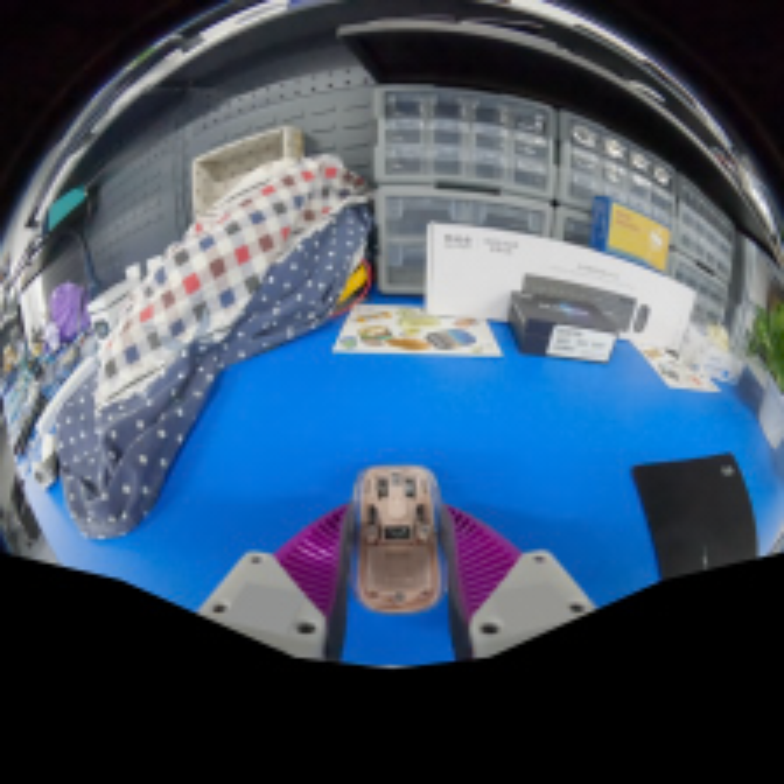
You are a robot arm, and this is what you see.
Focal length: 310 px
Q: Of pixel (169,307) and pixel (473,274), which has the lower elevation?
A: pixel (473,274)
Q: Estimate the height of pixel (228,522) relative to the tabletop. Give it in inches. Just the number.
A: 0.0
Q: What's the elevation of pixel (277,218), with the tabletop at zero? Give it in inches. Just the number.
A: 6.6
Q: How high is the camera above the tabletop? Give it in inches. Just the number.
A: 7.6
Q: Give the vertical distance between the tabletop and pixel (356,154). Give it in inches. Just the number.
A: 11.1
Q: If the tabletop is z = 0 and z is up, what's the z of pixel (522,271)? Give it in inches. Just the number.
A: 3.5
